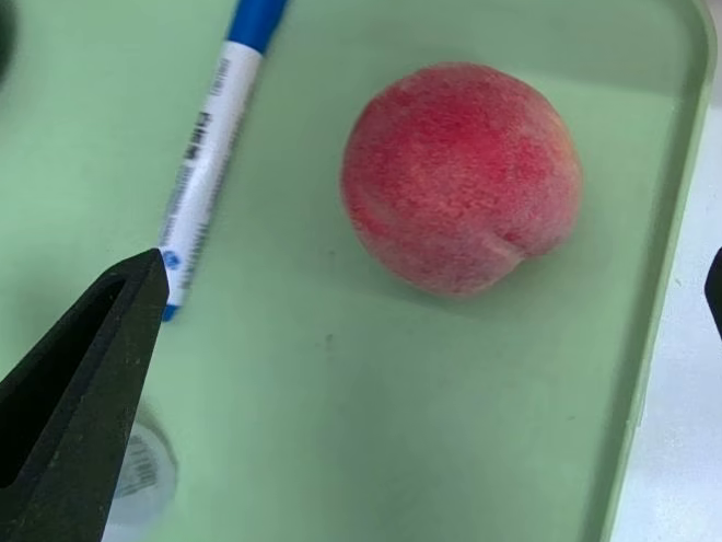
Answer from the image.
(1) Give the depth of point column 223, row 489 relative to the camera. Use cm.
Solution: 26.4 cm.
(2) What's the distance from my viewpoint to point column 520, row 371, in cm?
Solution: 25.1 cm.
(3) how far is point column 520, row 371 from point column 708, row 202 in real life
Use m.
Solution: 0.089 m.
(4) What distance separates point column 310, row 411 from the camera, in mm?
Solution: 263 mm.
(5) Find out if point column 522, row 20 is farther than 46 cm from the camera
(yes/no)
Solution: No.
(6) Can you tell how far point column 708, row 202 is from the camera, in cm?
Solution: 25.0 cm.
